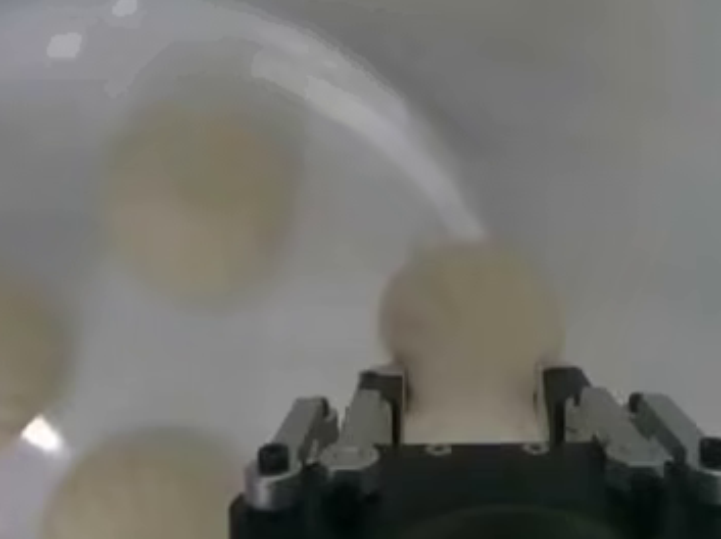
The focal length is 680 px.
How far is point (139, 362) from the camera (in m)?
0.301
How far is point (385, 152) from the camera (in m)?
0.318
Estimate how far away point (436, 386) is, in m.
0.226
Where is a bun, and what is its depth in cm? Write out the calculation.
Pixel: (470, 321)
Opposite edges: (382, 343), (562, 343)
Apparent size = 562 - 382 = 180 px
True size ≈ 6.2 cm
Distance = focal length * true size / apparent size = 680 * 6.2 / 180 = 23.4 cm
